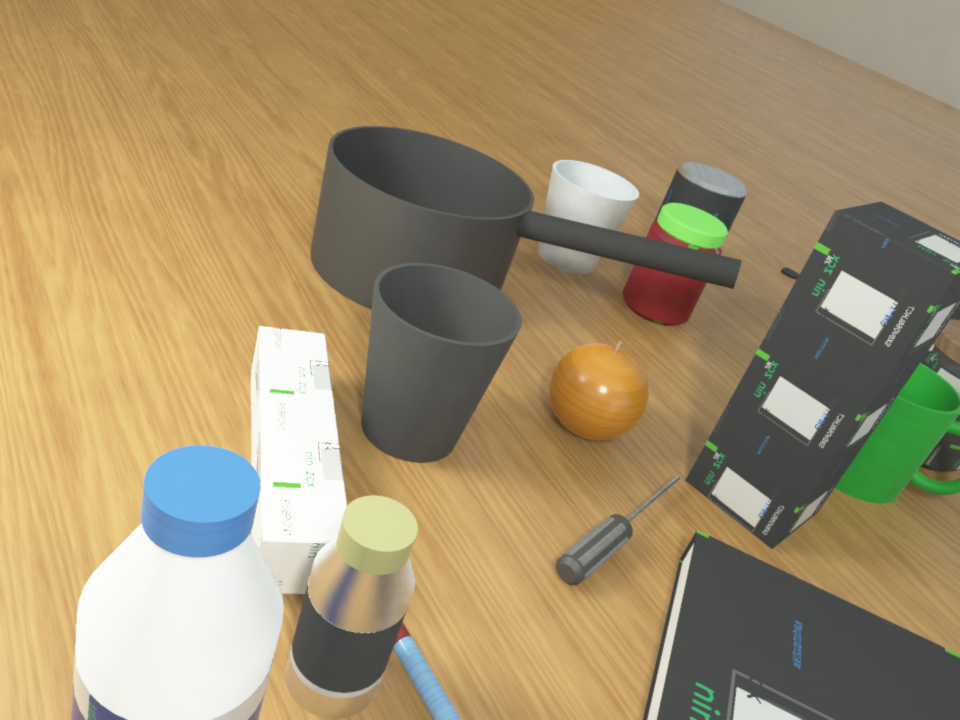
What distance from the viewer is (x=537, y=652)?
423 mm

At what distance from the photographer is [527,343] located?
681mm

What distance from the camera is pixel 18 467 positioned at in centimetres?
42.5

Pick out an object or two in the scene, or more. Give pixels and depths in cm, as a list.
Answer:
- pot [462,186]: 76.0 cm

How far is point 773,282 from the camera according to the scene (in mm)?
962

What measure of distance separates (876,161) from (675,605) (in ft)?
5.04

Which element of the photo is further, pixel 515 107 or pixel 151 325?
pixel 515 107

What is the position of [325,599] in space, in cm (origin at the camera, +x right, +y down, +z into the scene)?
(-6.0, 9.4, 32.8)

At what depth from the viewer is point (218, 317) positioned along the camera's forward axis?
585 millimetres

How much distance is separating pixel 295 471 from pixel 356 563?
117 mm

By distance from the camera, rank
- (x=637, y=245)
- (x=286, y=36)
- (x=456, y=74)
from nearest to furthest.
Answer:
(x=637, y=245), (x=286, y=36), (x=456, y=74)

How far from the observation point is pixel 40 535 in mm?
396

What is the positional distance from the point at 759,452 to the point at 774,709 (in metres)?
0.18

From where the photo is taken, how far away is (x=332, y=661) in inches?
13.43

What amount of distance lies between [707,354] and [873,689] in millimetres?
370

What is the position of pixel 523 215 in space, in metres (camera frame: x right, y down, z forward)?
(0.034, -0.113, 0.653)

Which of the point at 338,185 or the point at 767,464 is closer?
the point at 767,464

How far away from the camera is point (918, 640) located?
1.557 ft
